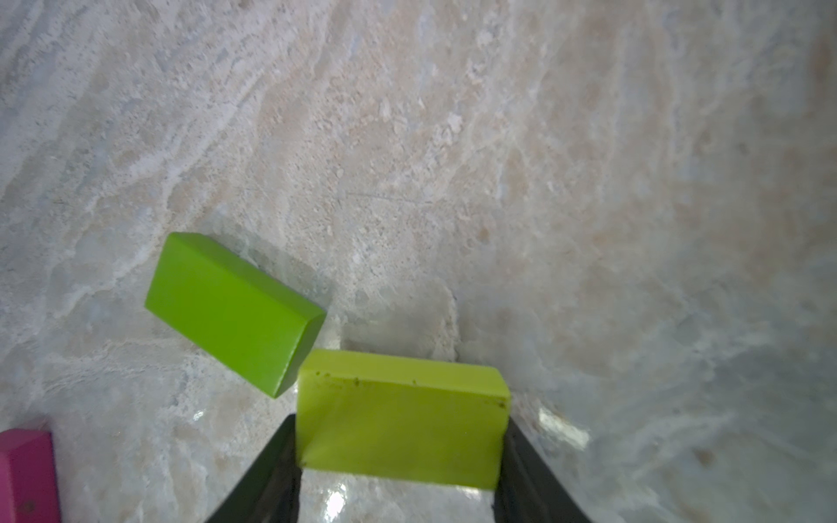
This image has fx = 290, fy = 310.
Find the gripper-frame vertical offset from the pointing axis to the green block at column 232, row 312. Up by 0.028 m
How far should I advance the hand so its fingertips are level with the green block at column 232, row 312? 0.020 m
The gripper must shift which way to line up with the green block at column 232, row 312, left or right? Left
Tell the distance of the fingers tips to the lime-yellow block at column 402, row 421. 0.025 m
